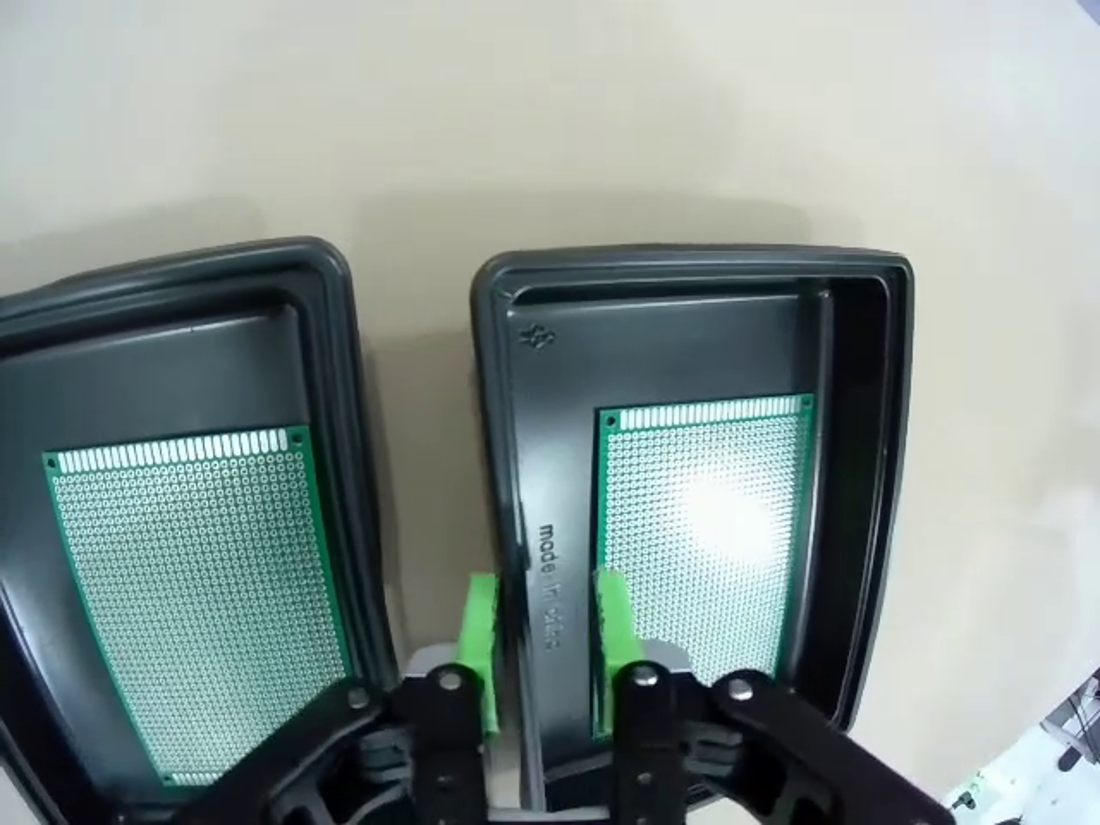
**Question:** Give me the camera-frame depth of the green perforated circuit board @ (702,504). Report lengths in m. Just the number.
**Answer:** 0.173

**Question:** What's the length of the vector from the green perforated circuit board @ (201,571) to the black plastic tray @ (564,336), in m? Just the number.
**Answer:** 0.118

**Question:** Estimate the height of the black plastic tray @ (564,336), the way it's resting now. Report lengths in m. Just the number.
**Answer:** 0.043

